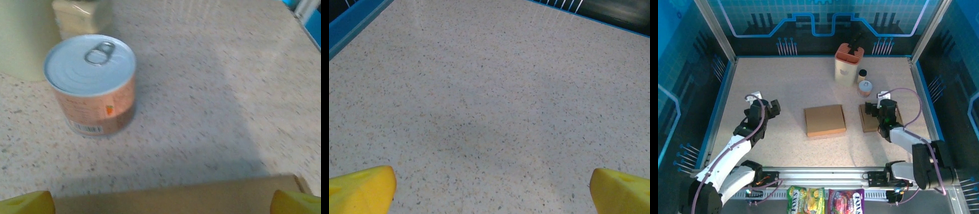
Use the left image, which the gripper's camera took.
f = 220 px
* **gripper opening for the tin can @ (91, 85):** 6.5 centimetres
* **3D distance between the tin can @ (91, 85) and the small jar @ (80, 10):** 7.2 centimetres
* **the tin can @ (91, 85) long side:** 9.2 centimetres
